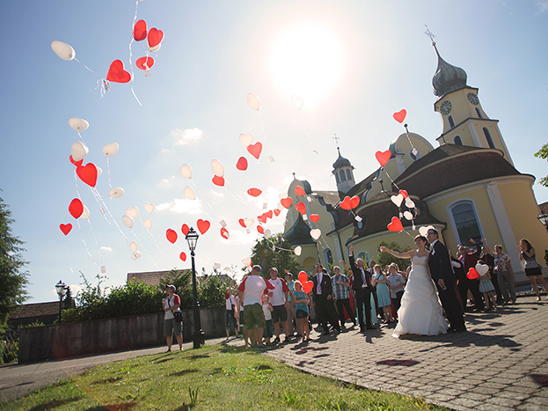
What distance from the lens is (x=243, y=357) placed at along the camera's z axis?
6.40 m

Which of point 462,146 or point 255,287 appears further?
point 462,146

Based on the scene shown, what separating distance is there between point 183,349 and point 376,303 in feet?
22.4

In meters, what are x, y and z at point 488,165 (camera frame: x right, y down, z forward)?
(17.03, -3.20, 24.82)

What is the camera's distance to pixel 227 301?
1389 cm

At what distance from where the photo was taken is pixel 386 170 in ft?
113

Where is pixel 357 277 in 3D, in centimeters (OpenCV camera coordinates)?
(249, 215, 930)

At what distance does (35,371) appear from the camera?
334 inches

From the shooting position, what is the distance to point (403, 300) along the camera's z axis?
7.32 metres

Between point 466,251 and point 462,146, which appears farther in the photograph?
point 462,146

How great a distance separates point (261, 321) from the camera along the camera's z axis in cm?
817

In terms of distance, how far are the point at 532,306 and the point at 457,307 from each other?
451cm

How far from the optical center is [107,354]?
12.1 meters

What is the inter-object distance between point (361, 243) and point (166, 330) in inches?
767

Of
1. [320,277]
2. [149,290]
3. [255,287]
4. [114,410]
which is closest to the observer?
[114,410]

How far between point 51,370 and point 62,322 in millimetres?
5966

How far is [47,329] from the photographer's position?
1236cm

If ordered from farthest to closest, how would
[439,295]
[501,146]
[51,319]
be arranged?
[51,319]
[501,146]
[439,295]

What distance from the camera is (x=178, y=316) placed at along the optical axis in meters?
9.78

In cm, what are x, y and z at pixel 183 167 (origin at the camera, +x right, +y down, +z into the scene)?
(-266, -111, 918)

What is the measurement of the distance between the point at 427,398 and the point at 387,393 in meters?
0.39

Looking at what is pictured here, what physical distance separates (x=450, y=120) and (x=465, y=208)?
52.2 ft

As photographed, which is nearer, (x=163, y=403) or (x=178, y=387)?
(x=163, y=403)
